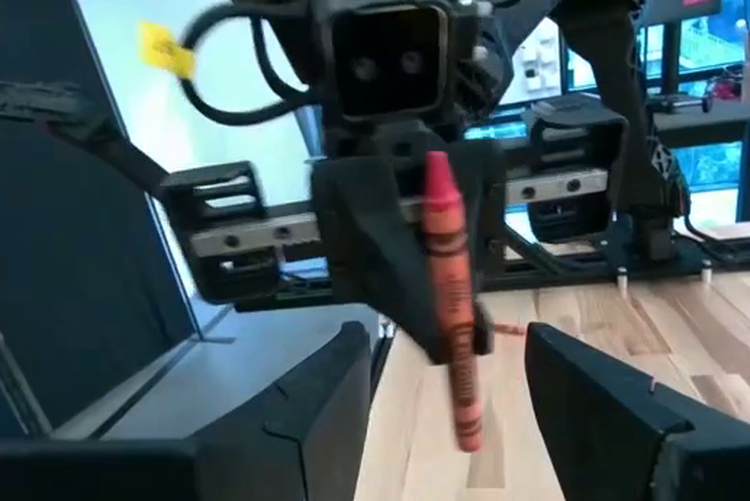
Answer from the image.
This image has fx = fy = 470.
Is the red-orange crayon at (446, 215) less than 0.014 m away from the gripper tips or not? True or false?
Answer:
False.
